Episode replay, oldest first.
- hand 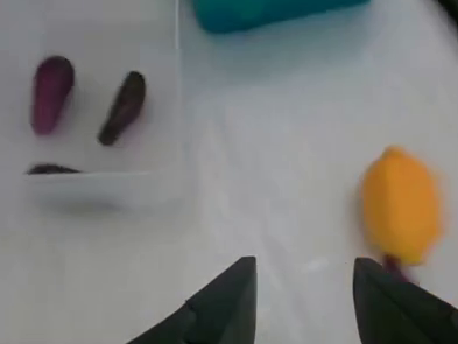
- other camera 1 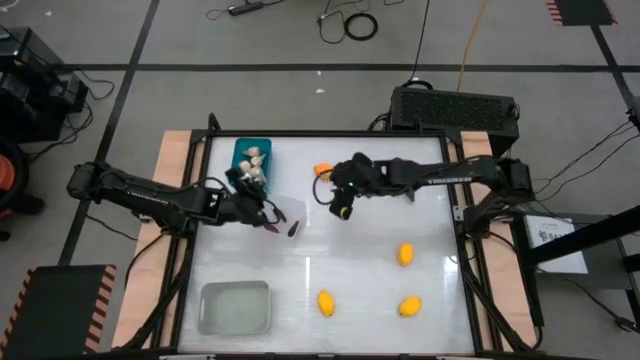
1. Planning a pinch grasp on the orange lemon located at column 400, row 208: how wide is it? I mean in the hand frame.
That'd be about 62 mm.
